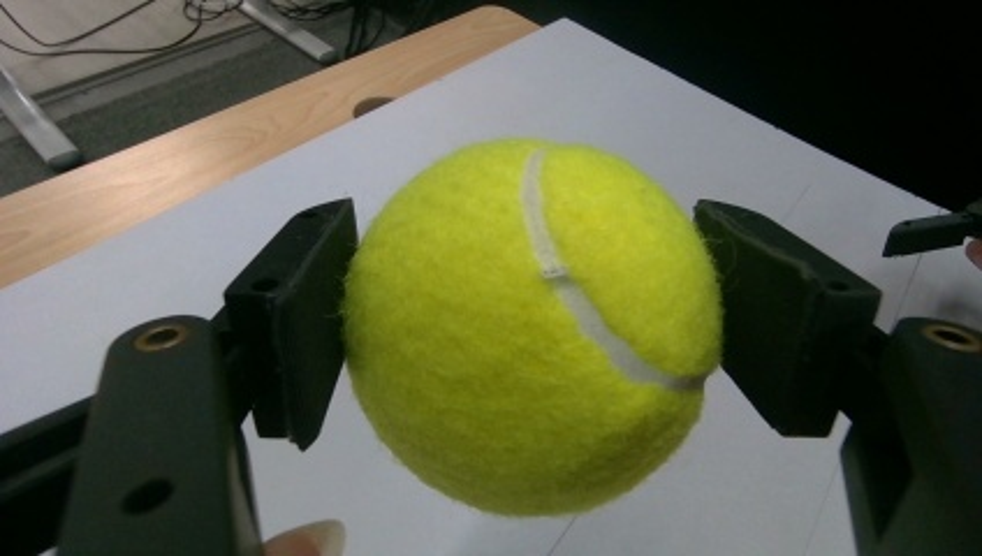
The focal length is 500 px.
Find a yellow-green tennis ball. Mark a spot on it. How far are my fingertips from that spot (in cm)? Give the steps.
Where the fingertips would meet: at (513, 256), depth ≈ 10.8 cm
Yellow-green tennis ball: at (533, 316), depth ≈ 7.2 cm
Ahead = object depth - fingertip depth = 7.2 - 10.8 = -3.6 cm
Right of the fingertips ≈ 0.1 cm
Down from the fingertips ≈ 1.0 cm
Total distance = √(ahead² + right² + down²) = √((-3.6)² + 0.1² + 1.0²) = 3.7 cm
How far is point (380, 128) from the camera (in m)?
0.393
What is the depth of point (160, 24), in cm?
170.3
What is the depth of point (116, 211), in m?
0.340
